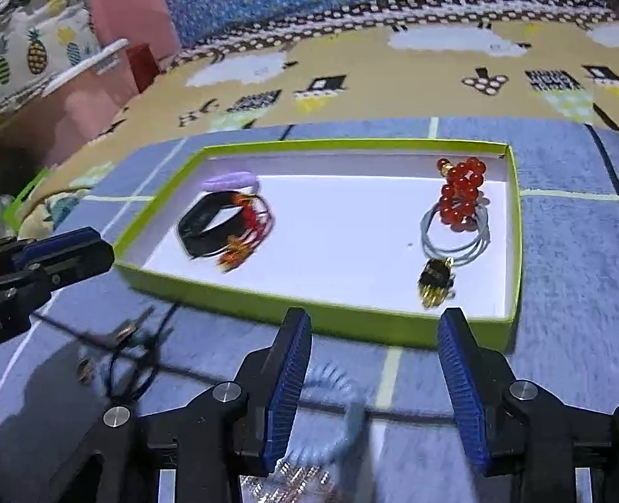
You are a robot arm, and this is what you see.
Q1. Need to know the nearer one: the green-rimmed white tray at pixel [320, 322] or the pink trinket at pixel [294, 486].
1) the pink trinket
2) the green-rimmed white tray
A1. 1) the pink trinket

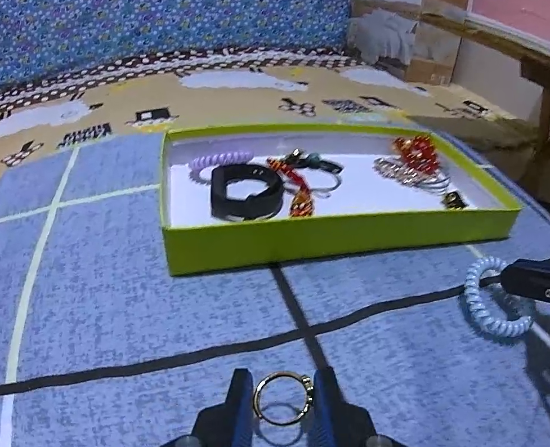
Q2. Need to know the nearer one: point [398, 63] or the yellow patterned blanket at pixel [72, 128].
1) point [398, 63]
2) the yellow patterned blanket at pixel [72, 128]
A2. 2) the yellow patterned blanket at pixel [72, 128]

